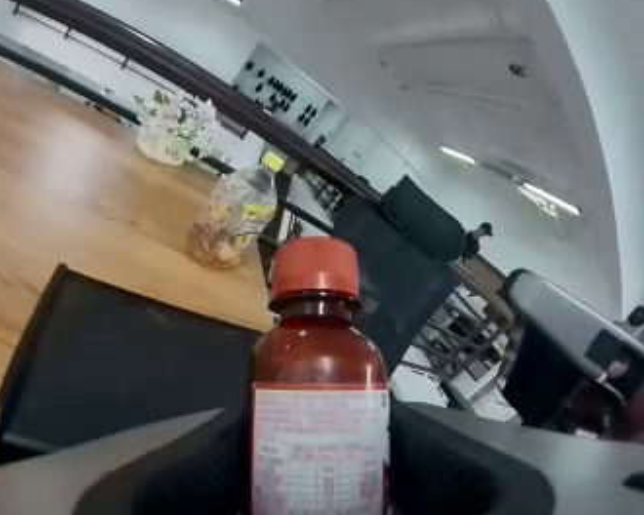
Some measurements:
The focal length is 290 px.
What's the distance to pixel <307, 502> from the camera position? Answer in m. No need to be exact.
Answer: 0.08 metres
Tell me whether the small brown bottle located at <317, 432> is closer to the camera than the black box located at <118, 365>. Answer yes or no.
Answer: yes
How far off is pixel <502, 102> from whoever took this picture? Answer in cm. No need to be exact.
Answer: 355 centimetres
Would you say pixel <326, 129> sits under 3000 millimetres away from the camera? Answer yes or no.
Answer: no
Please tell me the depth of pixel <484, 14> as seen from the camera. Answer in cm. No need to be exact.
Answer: 245 centimetres
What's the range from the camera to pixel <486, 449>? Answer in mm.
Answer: 64 millimetres
